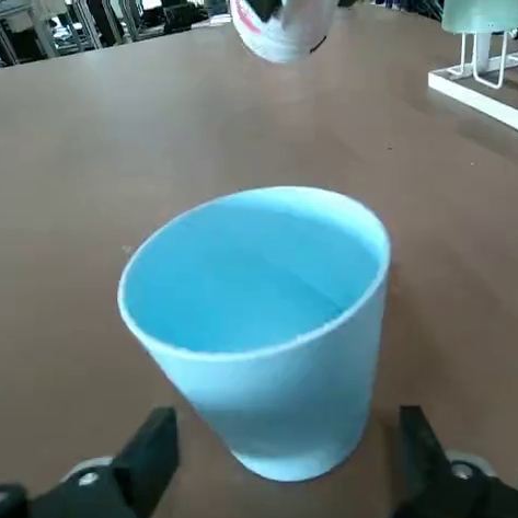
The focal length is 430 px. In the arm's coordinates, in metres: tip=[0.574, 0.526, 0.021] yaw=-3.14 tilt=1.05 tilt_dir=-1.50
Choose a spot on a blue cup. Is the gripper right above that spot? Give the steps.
Blue cup: pixel (253, 296)
Going straight down, the gripper lands at: (298, 438)
Gap right in the image ≈ -0.012 m
Gap up in the image ≈ 0.032 m
Image right, in the arm's axes = (cos(yaw), sin(yaw)) = (cos(-3.14), sin(-3.14)) = (-1.000, -0.002)
Image up, in the arm's axes = (-sin(yaw), cos(yaw)) = (0.002, -1.000)
Move = gap right · image right + gap up · image up = -0.012 · (-1.000, -0.002) + 0.032 · (0.002, -1.000) = (0.012, -0.032) m
New position = tip + move = (0.574, 0.526) + (0.012, -0.032) = (0.586, 0.494) m
Length of the move = √(0.012² + (-0.032)²) = 0.034 m
Lined up (within 0.02 m)? 0.034 ≥ 0.02, so no
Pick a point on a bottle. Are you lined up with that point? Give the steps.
Bottle: pixel (295, 26)
Going straight down, the gripper lands at: (298, 438)
Gap right in the image ≈ 0.009 m
Gap up in the image ≈ 0.199 m
Image right, in the arm's axes = (cos(yaw), sin(yaw)) = (cos(-3.14), sin(-3.14)) = (-1.000, -0.002)
Image up, in the arm's axes = (-sin(yaw), cos(yaw)) = (0.002, -1.000)
Move = gap right · image right + gap up · image up = 0.009 · (-1.000, -0.002) + 0.199 · (0.002, -1.000) = (-0.009, -0.199) m
New position = tip + move = (0.574, 0.526) + (-0.009, -0.199) = (0.565, 0.327) m
Length of the move = √((-0.009)² + (-0.199)²) = 0.199 m
Lined up (within 0.02 m)? 0.199 ≥ 0.02, so no
